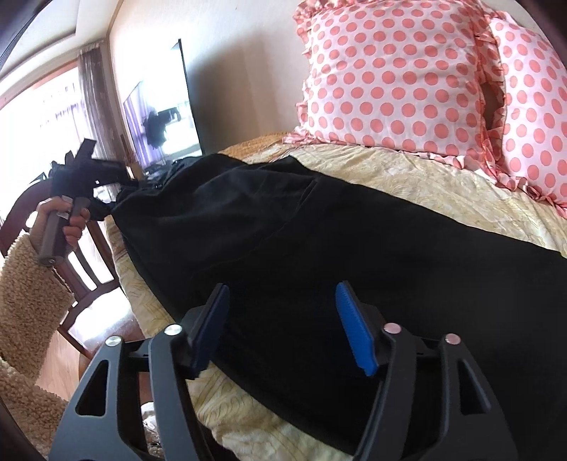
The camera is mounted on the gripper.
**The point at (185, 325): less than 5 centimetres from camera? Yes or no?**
No

